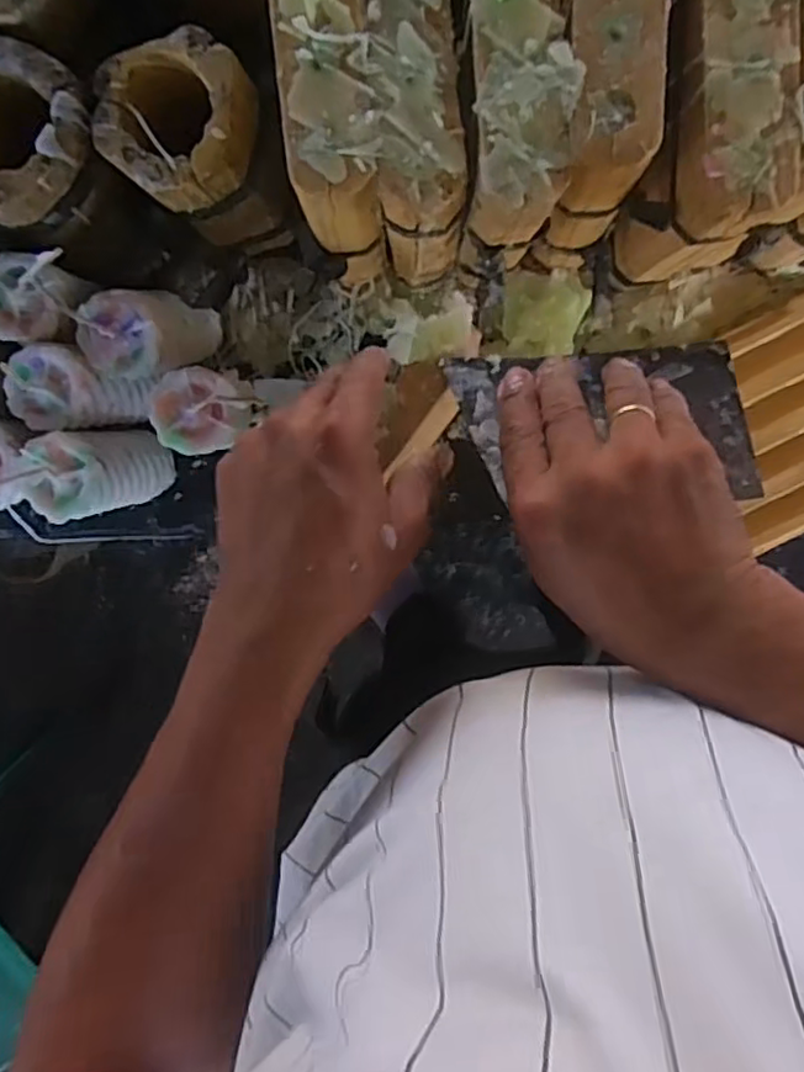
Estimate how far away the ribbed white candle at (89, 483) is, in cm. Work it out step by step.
Endpoints: (21, 488), (171, 452)
True span ≈ 10.6 cm
Apparent span = √((171 − 21)² + (488 − 452)²) = 154 px
Focal length ≈ 750 px
Depth = focal length × true span / apparent span = 750 × 10.6 / 154 = 51.6 cm
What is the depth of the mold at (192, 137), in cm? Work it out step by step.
Endpoints: (203, 28), (203, 238)
True span ≈ 13.6 cm
Apparent span = 238 − 28 = 210 px
Depth = focal length × true span / apparent span = 750 × 13.6 / 210 = 48.6 cm
